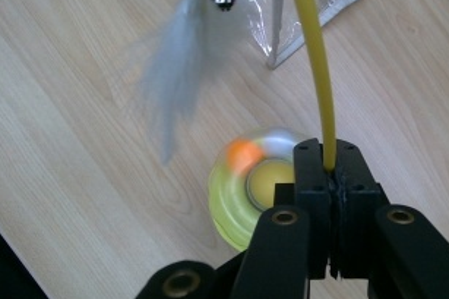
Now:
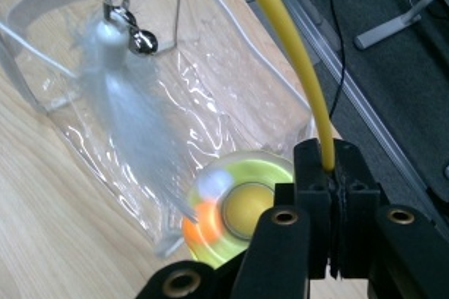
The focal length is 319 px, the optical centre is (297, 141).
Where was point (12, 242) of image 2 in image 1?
[94, 26]
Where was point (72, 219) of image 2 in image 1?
[159, 7]
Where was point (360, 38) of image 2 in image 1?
out of view
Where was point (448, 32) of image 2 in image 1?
out of view
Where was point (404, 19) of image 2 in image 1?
out of view
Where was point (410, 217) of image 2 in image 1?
on the gripper
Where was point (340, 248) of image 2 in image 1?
on the gripper
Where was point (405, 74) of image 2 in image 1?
out of view
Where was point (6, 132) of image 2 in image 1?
out of view
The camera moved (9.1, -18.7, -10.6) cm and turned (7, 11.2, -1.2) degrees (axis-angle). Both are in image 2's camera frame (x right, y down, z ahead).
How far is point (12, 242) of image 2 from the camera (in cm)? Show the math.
In image 1: (94, 26)
Lens distortion: small
Without the rotation = (94, 26) rotated by (-7, -11.2, 1.2) degrees = (6, 49)
Parallax in y = 49 - 242 = -193 px
Pixels from centre = 49 - 141 = -92 px
Depth = (focal length × move down - pixels from centre × move ahead) / parallax = (319 × (-18.7) - (-92) × (-10.6)) / (-193) = (-5965.3 - 975.2) / (-193) = -6940.5 / (-193) = 36.0 cm
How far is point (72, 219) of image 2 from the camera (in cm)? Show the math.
In image 1: (159, 7)
Lens distortion: small
Without the rotation = (159, 7) rotated by (-7, -11.2, 1.2) degrees = (89, 35)
Parallax in y = 35 - 219 = -184 px
Pixels from centre = 35 - 141 = -106 px
Depth = (focal length × move down - pixels from centre × move ahead) / parallax = (319 × (-18.7) - (-106) × (-10.6)) / (-184) = (-5965.3 - 1123.6) / (-184) = -7088.9 / (-184) = 38.5 cm
